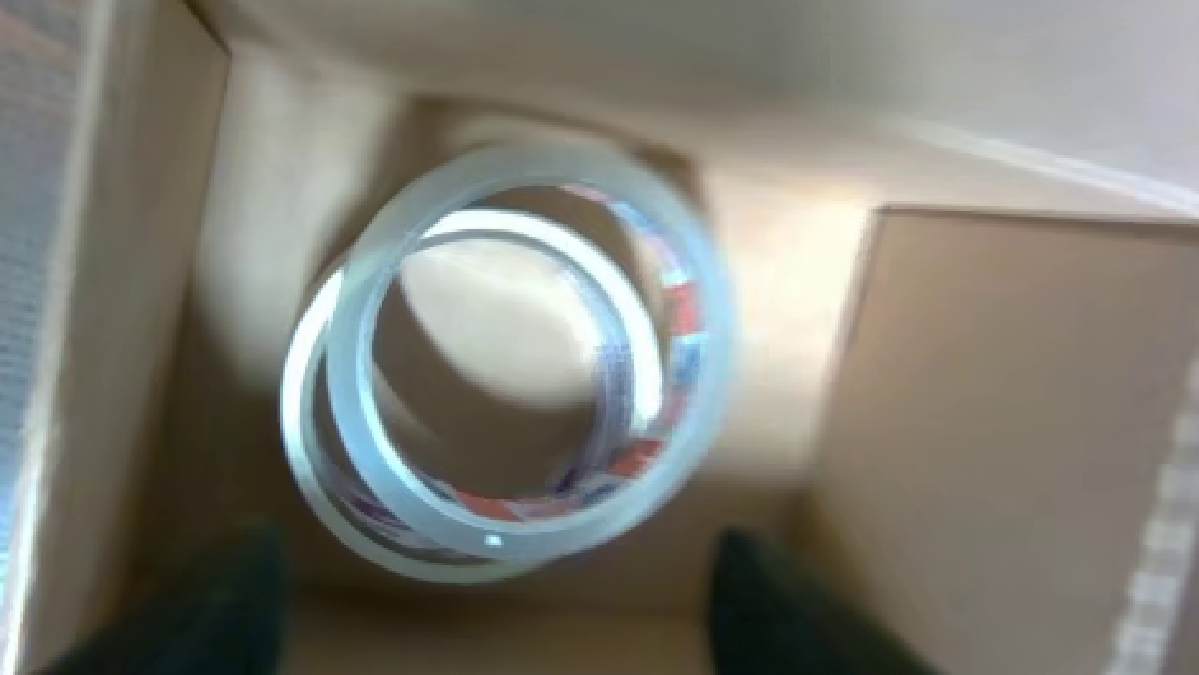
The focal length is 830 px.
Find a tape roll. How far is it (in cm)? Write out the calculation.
Position in the image: (548, 525)
Endpoints: (532, 149), (532, 561)
Apparent span = 561 - 149 = 412 px
Real span ≈ 9.4 cm
Distance = focal length · real span / apparent span = 830 · 9.4 / 412 = 18.9 cm
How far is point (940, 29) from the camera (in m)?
0.13
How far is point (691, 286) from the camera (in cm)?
19.9
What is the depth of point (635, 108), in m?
0.17
